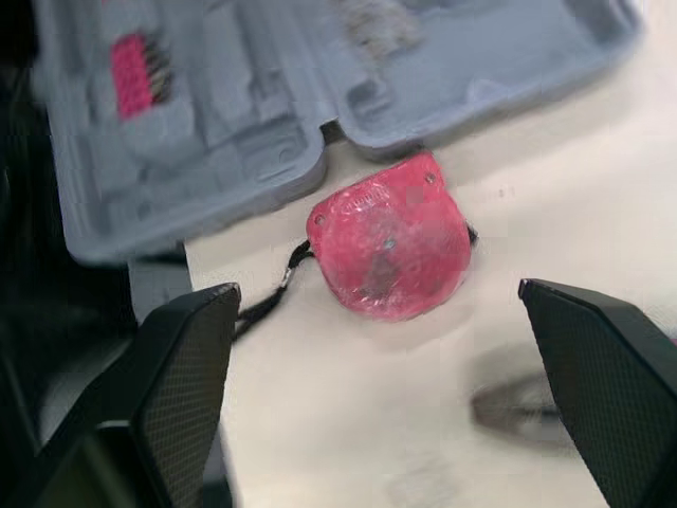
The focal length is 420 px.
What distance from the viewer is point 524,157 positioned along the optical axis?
18.0 cm

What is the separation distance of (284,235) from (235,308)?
3.72 inches

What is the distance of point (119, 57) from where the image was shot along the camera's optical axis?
20.6 centimetres

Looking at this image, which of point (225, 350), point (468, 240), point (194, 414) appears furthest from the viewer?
point (468, 240)

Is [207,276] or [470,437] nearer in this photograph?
[470,437]

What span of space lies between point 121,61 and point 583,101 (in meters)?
0.22

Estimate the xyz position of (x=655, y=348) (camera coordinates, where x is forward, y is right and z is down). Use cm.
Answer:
(6.4, 4.9, 1.5)

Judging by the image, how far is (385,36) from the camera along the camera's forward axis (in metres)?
0.20

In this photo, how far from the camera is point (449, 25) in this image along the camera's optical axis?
0.20 m

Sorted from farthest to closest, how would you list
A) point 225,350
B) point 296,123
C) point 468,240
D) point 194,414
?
point 296,123 > point 468,240 > point 225,350 > point 194,414

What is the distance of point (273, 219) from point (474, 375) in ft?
0.36

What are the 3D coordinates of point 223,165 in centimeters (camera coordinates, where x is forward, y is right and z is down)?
(19.1, -5.4, -4.2)

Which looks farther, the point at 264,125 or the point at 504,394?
the point at 264,125

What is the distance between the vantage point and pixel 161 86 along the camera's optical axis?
0.656 ft

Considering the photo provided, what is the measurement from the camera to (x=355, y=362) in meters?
0.17

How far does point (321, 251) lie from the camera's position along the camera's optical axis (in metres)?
0.16

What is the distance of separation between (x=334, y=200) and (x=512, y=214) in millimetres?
77

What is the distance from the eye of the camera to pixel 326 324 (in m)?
0.18

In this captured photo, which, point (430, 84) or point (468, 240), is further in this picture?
point (430, 84)

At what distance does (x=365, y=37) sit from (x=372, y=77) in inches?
1.38

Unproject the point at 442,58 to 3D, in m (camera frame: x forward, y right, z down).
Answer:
(0.194, 0.048, -0.093)

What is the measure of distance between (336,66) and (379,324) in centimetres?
11.5

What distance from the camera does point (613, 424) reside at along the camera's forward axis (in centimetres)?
6.8
